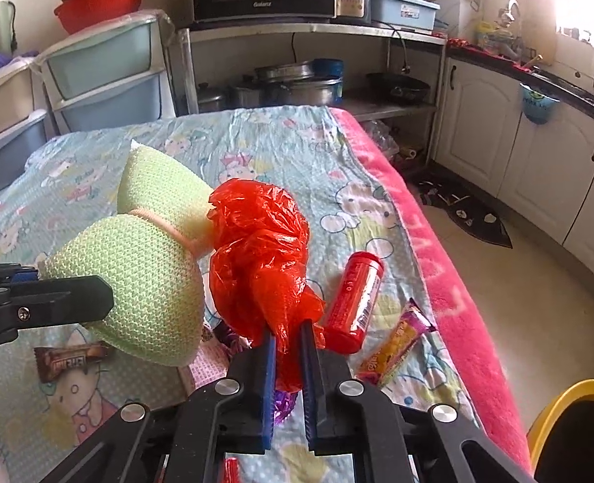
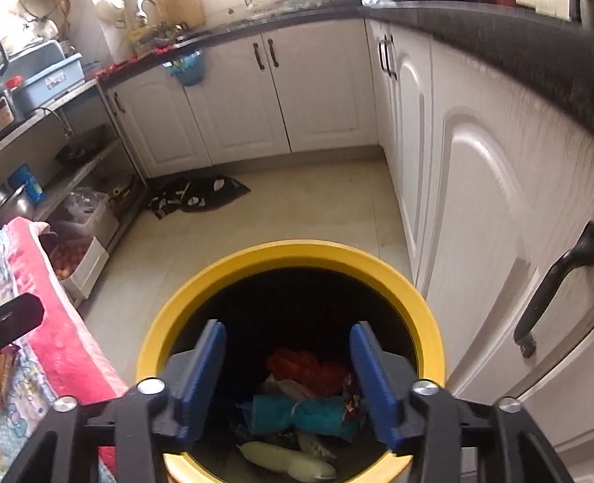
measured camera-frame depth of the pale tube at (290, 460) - 30.6 centimetres
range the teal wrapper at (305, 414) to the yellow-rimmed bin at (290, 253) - 21.9 centimetres
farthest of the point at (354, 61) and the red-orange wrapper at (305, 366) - The point at (354, 61)
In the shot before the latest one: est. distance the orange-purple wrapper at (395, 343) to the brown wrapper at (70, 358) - 26.0 centimetres
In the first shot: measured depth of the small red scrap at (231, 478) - 14.3 centimetres
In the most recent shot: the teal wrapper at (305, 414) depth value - 35.7 centimetres
